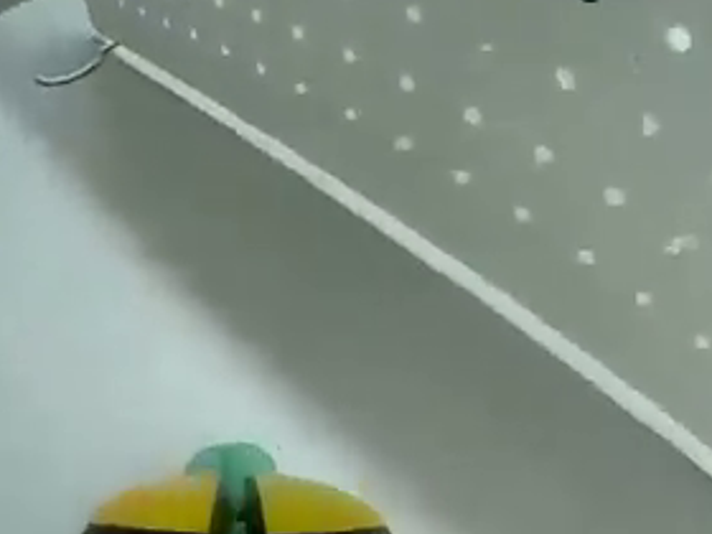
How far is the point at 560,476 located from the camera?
17.0 cm

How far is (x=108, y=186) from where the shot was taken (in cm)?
24.4

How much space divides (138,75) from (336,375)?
9.30 inches

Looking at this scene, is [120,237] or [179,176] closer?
[120,237]

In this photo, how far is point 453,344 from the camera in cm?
20.1

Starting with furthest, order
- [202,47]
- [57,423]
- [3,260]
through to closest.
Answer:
1. [202,47]
2. [3,260]
3. [57,423]

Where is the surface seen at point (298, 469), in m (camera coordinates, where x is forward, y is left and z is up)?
(0.169, 0.016, -0.067)

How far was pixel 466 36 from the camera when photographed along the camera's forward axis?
14.6cm

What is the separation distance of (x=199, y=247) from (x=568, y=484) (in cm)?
17.5

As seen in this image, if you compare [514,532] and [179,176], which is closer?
[514,532]

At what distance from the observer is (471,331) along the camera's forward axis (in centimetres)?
20.4

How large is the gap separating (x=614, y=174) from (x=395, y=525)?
12.3 centimetres

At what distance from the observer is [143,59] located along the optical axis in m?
0.305

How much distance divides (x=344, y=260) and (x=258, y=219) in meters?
0.044

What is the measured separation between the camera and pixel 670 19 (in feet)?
0.331

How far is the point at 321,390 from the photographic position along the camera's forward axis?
0.188 meters

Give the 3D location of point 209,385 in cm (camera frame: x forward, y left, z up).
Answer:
(18.5, 5.1, -4.3)
